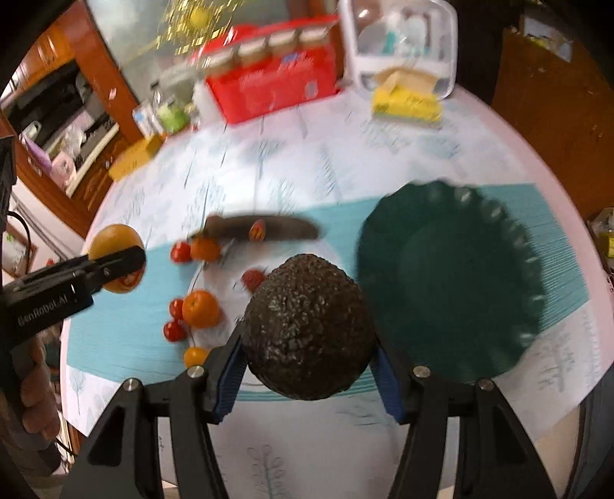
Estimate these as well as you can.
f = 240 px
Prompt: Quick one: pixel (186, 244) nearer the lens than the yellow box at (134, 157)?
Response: yes

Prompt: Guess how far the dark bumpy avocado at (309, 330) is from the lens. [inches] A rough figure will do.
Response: The dark bumpy avocado at (309, 330) sits about 3 in away.

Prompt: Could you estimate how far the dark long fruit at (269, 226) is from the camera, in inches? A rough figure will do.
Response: It's about 11 in away.

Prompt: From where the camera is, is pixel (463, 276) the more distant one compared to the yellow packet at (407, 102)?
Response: no

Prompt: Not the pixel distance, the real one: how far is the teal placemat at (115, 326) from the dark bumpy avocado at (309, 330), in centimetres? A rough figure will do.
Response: About 38 cm, straight-line.

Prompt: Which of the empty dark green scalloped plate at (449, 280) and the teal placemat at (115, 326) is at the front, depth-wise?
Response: Should be the empty dark green scalloped plate.

